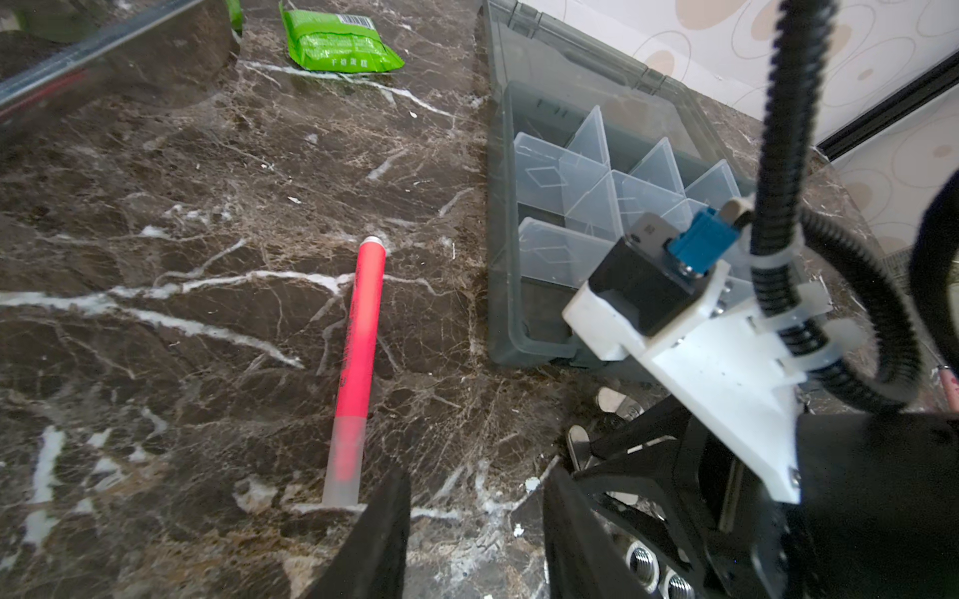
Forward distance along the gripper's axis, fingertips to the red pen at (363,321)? 97 millimetres.
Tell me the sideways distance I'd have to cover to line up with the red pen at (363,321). Left 59 millimetres.
